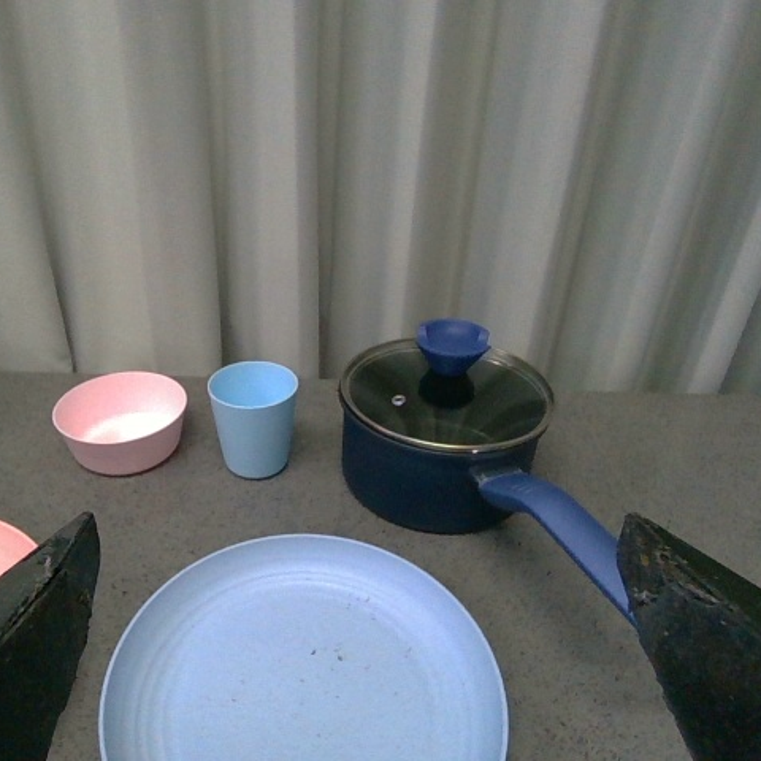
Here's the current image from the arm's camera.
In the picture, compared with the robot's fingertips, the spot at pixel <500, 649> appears lower.
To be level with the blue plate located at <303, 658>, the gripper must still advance 18.2 cm.
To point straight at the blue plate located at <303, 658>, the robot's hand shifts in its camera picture down.
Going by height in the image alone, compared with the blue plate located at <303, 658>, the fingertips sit higher.
